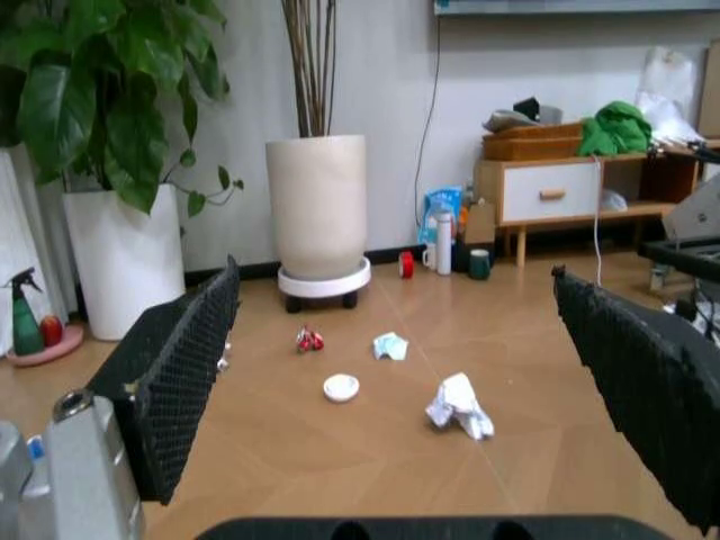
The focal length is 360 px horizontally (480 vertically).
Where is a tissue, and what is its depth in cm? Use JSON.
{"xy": [456, 399], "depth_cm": 79.8}
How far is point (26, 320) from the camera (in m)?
1.224
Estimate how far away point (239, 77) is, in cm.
171.6
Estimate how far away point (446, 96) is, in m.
1.865
